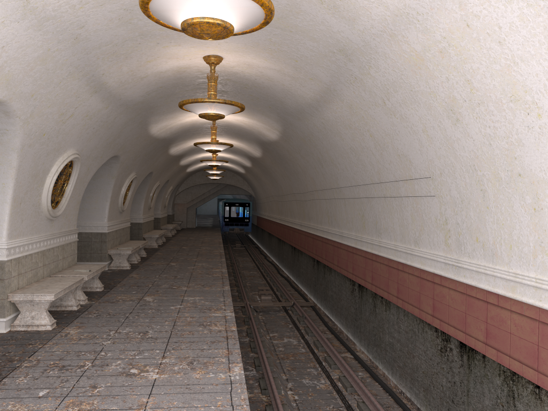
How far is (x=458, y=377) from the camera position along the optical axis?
18.4 ft

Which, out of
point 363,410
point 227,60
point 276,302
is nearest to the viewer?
point 363,410

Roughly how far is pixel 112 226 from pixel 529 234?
36.3 ft

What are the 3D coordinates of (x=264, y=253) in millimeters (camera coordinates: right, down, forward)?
(-525, 2717, 26623)

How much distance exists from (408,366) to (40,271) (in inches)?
235

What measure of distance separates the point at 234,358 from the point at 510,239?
128 inches

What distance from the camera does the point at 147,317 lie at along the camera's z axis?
292 inches

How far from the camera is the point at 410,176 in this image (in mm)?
6366

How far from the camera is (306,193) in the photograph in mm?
13815

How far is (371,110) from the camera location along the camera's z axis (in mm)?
6372

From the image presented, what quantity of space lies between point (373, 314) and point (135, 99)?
18.9 ft

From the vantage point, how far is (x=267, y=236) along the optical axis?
87.1 ft

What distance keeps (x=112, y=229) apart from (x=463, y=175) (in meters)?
10.2

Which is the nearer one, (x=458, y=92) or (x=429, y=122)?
(x=458, y=92)

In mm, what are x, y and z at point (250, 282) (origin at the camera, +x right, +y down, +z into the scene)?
(-864, 2869, 17606)

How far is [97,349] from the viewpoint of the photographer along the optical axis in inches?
227

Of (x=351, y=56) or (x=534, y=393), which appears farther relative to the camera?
(x=351, y=56)

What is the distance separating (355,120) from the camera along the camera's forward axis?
714cm

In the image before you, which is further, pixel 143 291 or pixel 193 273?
pixel 193 273

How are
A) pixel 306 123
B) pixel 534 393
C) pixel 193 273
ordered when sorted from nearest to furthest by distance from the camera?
pixel 534 393
pixel 306 123
pixel 193 273

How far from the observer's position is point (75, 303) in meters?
7.80

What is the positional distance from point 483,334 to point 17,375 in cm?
482

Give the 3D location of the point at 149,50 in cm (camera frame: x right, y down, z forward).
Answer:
(-169, -210, 644)
